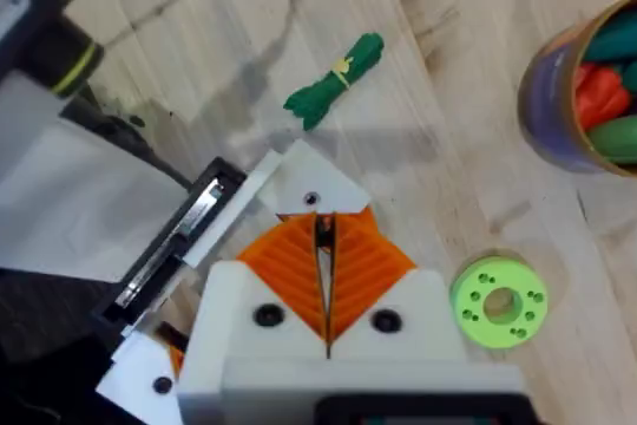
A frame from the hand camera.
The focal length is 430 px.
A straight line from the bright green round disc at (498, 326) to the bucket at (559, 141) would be 182mm long.
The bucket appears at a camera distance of 342mm.
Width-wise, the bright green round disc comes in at 92mm.
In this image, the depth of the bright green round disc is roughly 413mm.
